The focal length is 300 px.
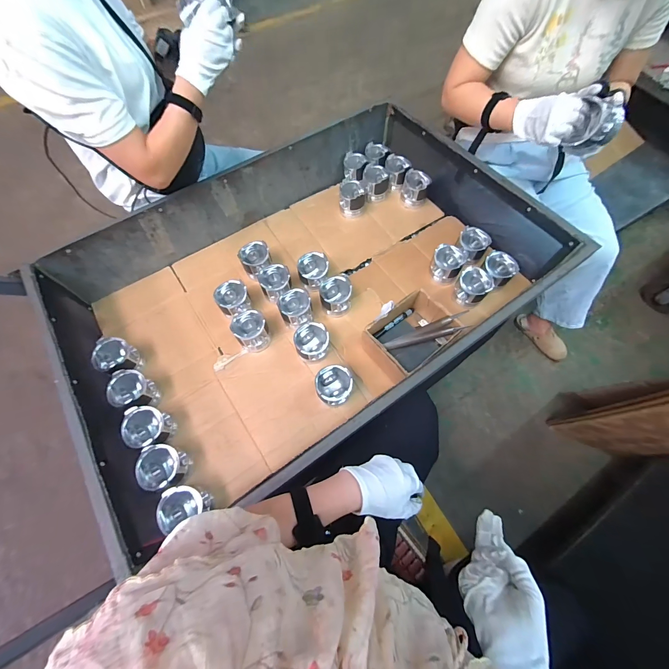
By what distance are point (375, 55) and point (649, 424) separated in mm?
2671

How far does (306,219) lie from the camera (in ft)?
3.185

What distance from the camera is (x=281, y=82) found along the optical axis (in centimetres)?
217.4

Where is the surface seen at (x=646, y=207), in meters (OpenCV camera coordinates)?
(1.393, -0.565, 1.336)

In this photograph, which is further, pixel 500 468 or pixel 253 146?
pixel 253 146

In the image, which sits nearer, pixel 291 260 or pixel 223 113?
pixel 291 260

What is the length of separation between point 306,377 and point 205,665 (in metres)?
0.615

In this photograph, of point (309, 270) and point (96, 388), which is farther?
point (309, 270)

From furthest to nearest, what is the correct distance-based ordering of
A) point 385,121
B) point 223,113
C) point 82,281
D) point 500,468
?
point 223,113 → point 500,468 → point 385,121 → point 82,281

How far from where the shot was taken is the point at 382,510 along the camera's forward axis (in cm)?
40.2

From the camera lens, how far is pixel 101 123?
54.3 centimetres

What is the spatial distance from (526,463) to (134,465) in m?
1.182

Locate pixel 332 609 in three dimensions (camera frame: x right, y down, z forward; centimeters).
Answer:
(-0.1, 17.5, 19.0)

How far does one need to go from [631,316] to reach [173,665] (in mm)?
1786

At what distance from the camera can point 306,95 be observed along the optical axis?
207.5 centimetres

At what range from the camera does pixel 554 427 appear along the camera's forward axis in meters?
1.094

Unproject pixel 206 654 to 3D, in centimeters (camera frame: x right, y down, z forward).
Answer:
(-5.8, 14.4, 13.4)

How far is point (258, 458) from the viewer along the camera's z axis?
66.8cm

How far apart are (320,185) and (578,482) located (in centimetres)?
132.3

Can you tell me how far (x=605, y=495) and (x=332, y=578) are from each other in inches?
42.53

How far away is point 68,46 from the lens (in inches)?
19.81

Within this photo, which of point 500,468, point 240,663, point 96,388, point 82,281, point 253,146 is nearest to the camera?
point 240,663

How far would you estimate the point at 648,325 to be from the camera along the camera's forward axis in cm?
129.8
